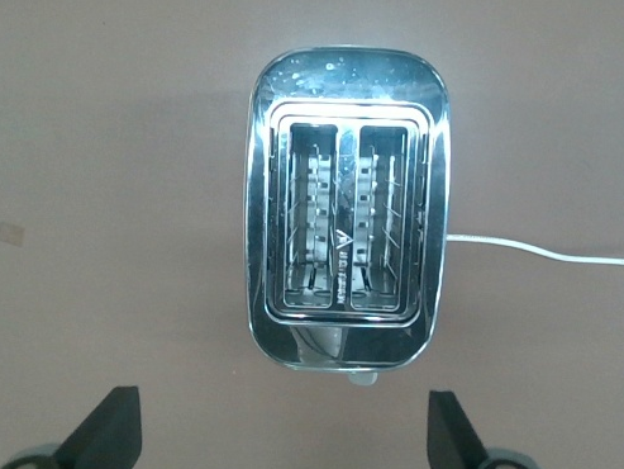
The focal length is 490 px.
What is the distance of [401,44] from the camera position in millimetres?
521

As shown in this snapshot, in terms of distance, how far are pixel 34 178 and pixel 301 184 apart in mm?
323

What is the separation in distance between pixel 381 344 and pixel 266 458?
30.8 centimetres

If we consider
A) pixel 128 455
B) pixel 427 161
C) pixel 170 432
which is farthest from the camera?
pixel 170 432

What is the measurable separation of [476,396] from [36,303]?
53.1cm

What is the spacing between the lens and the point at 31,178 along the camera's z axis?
1.833 ft

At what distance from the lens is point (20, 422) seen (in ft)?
1.98

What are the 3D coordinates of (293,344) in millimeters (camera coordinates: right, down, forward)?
(-15, 85, 383)

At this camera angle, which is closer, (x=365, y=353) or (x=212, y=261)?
(x=365, y=353)

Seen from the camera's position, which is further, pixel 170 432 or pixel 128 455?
pixel 170 432

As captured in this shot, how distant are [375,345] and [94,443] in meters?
0.28

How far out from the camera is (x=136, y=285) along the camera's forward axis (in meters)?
0.57

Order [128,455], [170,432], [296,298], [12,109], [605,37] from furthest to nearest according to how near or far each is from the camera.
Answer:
[170,432], [12,109], [605,37], [296,298], [128,455]

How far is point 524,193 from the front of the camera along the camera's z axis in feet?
1.77

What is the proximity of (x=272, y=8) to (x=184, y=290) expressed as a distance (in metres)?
0.33

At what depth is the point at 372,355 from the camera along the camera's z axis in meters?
0.38

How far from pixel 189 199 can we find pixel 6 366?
304 mm

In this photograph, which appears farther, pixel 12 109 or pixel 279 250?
pixel 12 109

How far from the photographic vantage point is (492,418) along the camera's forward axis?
582 mm

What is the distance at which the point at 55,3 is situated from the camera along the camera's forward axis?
1.733 feet

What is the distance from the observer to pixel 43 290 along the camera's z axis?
578mm

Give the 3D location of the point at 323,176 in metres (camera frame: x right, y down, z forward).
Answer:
(0.011, -0.054, 0.454)

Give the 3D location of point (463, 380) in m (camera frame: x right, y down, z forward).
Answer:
(0.179, 0.172, 0.576)
